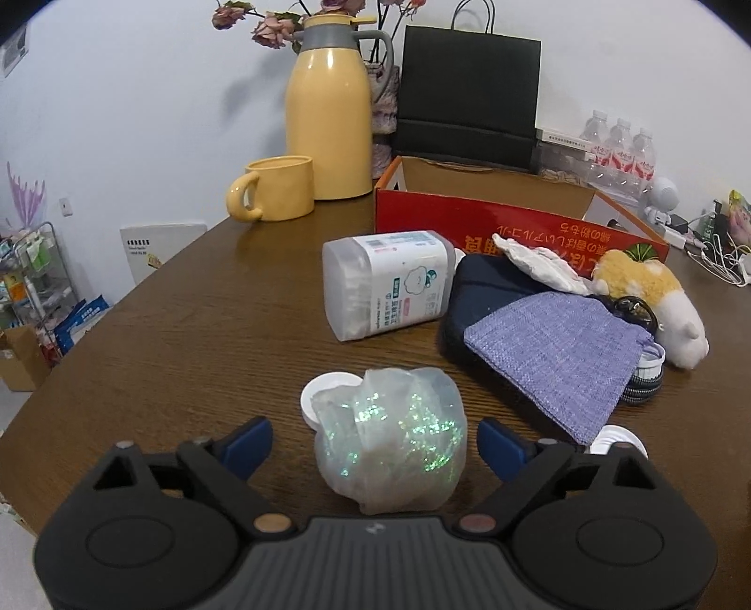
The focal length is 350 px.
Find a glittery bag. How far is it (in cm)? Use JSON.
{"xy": [390, 441], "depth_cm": 11.6}
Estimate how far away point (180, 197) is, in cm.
85.2
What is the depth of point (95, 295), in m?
1.192
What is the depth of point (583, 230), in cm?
28.6
